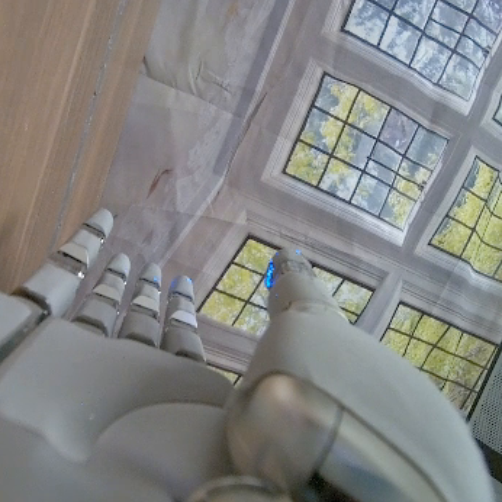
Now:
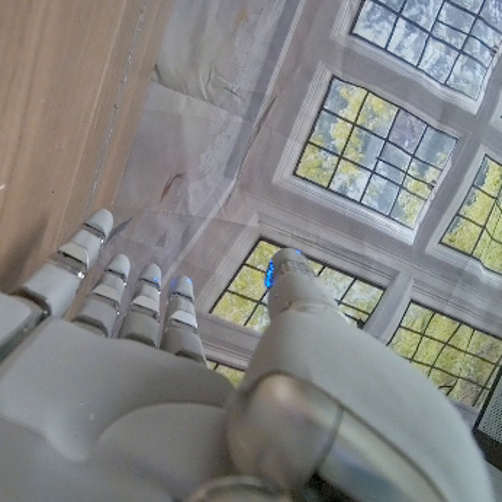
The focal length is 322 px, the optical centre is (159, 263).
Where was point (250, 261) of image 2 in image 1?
[238, 260]
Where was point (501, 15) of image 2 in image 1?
[494, 15]
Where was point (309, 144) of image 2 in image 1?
[299, 142]
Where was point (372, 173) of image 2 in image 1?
[362, 172]
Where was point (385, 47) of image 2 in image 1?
[377, 44]
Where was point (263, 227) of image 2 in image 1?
[252, 225]
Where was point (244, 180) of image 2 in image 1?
[233, 177]
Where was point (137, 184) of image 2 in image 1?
[124, 180]
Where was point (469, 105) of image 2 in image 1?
[460, 105]
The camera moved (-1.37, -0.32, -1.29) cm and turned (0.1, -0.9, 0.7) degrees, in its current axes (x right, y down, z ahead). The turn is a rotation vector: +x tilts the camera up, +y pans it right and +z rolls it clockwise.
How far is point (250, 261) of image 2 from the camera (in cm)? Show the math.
Match in image 1: (238, 260)
Lens distortion: small
Corrected for the turn = (238, 260) rotated by (-0.1, 0.9, -0.7) degrees = (243, 260)
Disparity in x = 243 − 250 = -7 px, too small to triangulate
Estimated depth ≈ 59.4 cm
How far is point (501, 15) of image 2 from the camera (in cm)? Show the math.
Match in image 1: (494, 15)
Lens distortion: small, but non-square pixels can throw off triangulation
Estimated depth ≈ 55.6 cm
